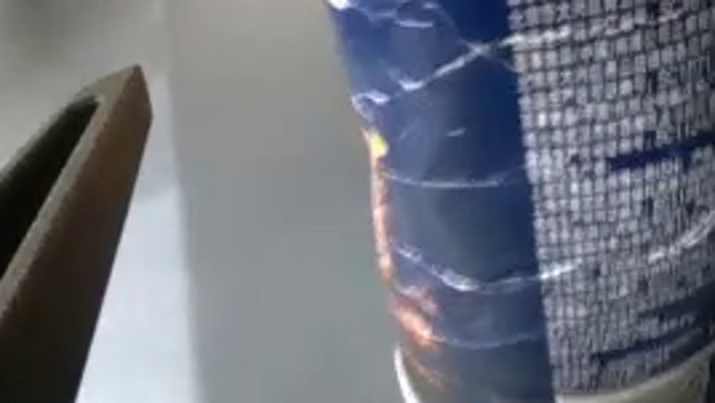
Q: point (646, 388) or point (262, 25) nearer to camera
A: Point (646, 388).
Q: From the camera, how far is point (636, 84)?
A: 87 millimetres.
Q: Is point (380, 102) more in the foreground than point (17, 81)?
A: Yep.
